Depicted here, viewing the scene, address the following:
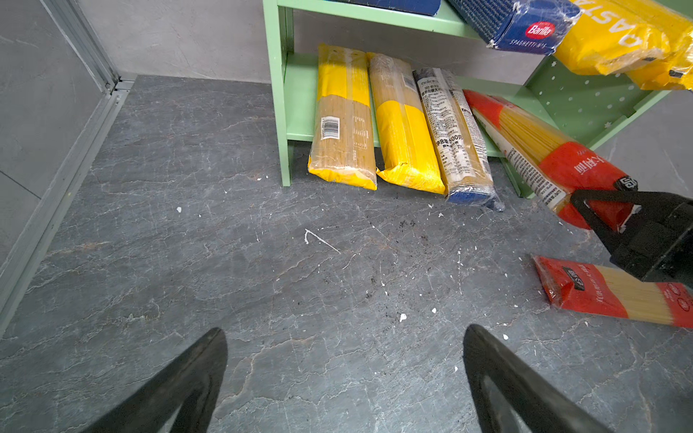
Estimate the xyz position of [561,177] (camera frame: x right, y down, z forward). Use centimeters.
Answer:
(26.1, -3.1, 29.4)

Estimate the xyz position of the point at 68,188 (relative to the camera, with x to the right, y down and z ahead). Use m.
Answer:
(-0.437, -0.023, 0.380)

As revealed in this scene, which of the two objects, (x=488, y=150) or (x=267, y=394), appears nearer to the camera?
(x=267, y=394)

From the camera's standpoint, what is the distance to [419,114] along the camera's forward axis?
0.36 meters

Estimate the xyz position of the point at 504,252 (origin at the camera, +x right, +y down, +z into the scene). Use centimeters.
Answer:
(28.8, 8.0, 44.1)

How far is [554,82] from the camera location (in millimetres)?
461

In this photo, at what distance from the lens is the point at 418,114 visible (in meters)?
0.36

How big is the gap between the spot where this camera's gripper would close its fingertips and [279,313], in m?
0.27

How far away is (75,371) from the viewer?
271 mm

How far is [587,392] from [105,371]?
62.1 centimetres

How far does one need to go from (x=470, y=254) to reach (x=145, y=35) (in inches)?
29.74

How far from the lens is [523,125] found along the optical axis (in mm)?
346

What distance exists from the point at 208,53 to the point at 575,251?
0.85 meters

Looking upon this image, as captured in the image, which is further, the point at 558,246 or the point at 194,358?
the point at 558,246

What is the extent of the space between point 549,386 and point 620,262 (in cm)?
25.4

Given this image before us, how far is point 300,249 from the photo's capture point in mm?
384

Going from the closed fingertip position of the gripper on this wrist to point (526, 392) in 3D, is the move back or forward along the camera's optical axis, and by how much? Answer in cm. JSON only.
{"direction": "back", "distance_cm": 3.0}

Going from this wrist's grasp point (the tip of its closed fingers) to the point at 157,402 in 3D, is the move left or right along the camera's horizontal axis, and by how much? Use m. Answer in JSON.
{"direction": "left", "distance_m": 0.048}

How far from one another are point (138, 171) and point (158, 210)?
0.286 ft

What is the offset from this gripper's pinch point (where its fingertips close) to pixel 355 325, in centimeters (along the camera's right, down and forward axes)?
(1.4, 10.7, 24.6)

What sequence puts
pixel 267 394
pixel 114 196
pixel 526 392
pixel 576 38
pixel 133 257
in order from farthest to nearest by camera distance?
1. pixel 114 196
2. pixel 133 257
3. pixel 267 394
4. pixel 576 38
5. pixel 526 392

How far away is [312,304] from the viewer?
0.34 m

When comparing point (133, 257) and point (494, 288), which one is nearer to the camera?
point (133, 257)

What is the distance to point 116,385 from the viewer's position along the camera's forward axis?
27.0 cm

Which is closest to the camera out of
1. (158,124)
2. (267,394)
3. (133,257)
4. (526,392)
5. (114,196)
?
(526,392)

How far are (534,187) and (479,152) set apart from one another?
0.09 metres

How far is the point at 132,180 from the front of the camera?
1.307 feet
